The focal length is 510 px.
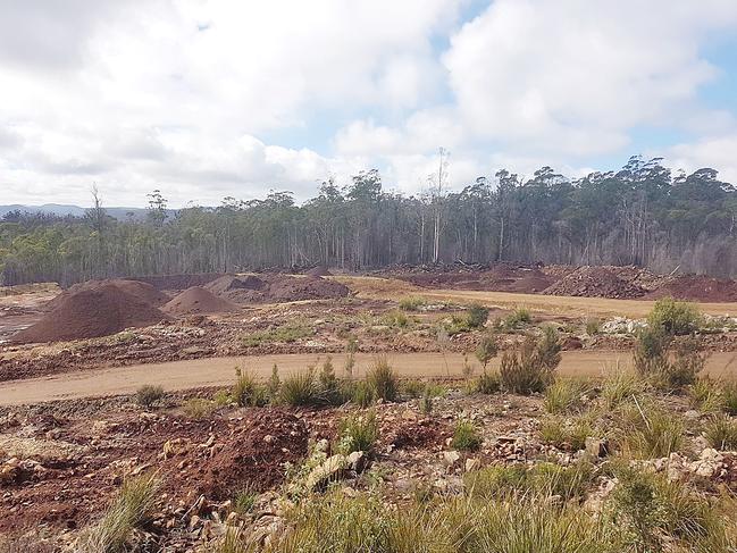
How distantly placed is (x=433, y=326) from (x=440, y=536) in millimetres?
17321

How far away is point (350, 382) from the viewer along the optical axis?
10429 mm

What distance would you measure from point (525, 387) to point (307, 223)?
61.7m

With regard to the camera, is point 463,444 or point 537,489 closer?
point 537,489

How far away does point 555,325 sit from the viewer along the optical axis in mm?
20619

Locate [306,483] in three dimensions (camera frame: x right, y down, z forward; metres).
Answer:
(-0.60, 1.99, 4.87)

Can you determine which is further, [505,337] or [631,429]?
[505,337]

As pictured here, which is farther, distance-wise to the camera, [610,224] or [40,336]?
[610,224]

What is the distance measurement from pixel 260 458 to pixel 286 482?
2.50 ft

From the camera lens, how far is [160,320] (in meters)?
26.9

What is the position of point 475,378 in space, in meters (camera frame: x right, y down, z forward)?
(2.50, 2.39, 11.87)

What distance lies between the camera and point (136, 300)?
28.7 m

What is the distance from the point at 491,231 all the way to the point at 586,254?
1366 centimetres

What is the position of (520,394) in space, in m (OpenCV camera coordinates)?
(2.98, 2.31, 9.92)

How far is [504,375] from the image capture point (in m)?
10.3

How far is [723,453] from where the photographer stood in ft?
18.2

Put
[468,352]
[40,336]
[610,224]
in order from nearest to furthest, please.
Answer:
[468,352] < [40,336] < [610,224]

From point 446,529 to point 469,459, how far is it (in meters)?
2.47

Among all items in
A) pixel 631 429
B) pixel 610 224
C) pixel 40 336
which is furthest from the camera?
pixel 610 224

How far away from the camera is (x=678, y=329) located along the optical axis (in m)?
18.2

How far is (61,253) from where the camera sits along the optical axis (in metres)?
57.3

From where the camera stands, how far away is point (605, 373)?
1068 cm

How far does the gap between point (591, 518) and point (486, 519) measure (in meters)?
0.78
